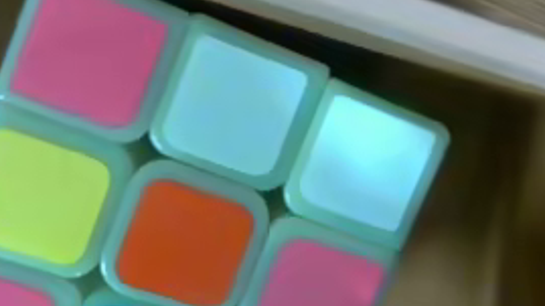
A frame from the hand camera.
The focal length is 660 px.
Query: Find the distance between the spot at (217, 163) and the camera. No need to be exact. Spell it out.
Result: one hundred seven millimetres
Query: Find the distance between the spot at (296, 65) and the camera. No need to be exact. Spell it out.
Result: one hundred three millimetres
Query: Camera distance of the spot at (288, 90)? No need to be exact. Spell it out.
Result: one hundred three millimetres
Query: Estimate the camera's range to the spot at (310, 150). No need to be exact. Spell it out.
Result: one hundred five millimetres
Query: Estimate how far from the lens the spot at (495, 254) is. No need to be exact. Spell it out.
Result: one hundred fifty-two millimetres
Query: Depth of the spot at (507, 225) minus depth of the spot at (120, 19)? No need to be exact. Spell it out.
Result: forty-seven millimetres
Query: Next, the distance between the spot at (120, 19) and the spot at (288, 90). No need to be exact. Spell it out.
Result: twenty-seven millimetres
